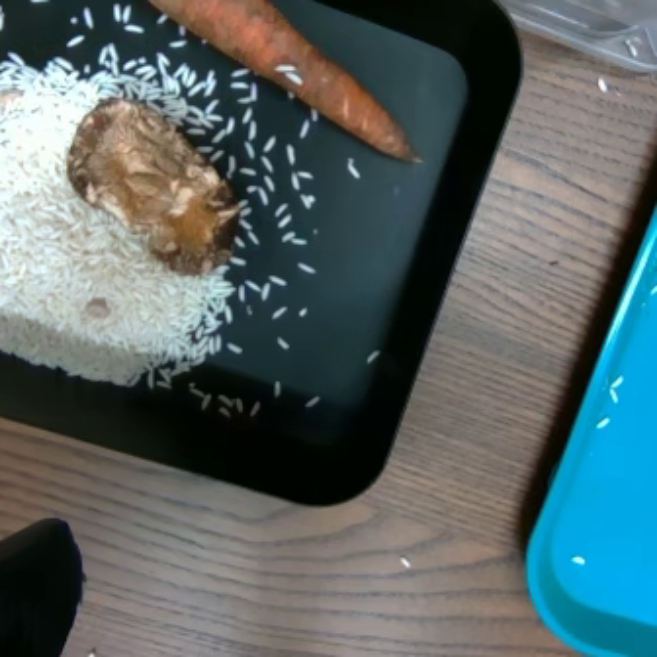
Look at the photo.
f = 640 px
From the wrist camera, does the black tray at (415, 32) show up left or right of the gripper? Right.
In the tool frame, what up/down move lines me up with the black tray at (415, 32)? 2.7 inches up.
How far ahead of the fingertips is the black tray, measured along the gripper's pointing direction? Approximately 7.6 inches.
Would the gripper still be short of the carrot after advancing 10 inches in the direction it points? No.
